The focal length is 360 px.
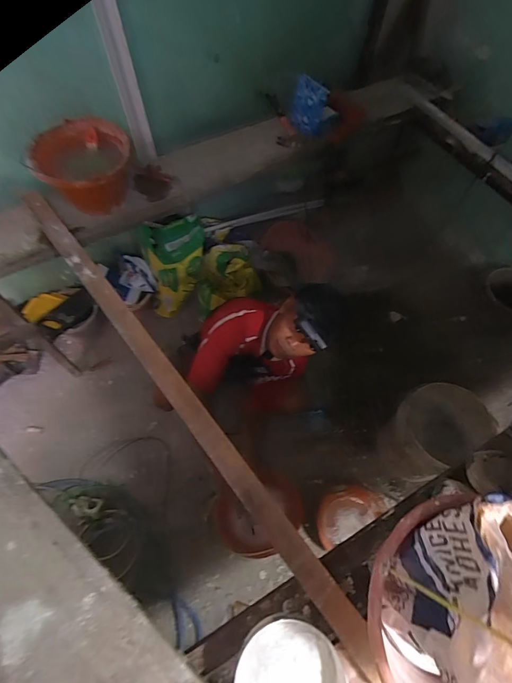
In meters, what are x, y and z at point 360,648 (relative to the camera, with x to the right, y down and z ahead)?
(0.178, 0.520, 0.616)

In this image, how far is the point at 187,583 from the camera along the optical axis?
4.300ft

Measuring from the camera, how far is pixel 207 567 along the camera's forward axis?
134.3cm

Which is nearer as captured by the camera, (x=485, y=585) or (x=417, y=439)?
(x=485, y=585)

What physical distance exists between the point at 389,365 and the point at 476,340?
0.498 m

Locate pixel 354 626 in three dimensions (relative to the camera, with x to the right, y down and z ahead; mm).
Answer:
(171, 494, 629)

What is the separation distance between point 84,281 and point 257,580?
1.180 metres

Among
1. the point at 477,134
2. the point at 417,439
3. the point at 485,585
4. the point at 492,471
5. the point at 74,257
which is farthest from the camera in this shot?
the point at 477,134

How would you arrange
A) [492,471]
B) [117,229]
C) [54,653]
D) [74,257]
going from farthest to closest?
[117,229]
[74,257]
[492,471]
[54,653]

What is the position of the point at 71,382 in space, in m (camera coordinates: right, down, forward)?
(-0.845, 0.188, 1.664)

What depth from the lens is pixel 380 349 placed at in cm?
177.4

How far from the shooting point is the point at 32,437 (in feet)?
5.100

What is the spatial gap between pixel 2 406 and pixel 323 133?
67.99 inches

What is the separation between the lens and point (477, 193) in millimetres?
1689

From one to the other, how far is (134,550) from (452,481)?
114.5 centimetres

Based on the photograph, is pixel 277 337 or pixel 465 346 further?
pixel 465 346

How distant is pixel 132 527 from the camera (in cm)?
137.5

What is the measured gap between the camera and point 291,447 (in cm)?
147.0

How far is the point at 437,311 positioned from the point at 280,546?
159.0cm

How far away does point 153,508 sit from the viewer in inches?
55.91

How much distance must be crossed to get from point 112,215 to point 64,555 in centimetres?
85.2

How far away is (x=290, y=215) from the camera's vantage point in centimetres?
199.0

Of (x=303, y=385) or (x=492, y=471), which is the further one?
(x=303, y=385)
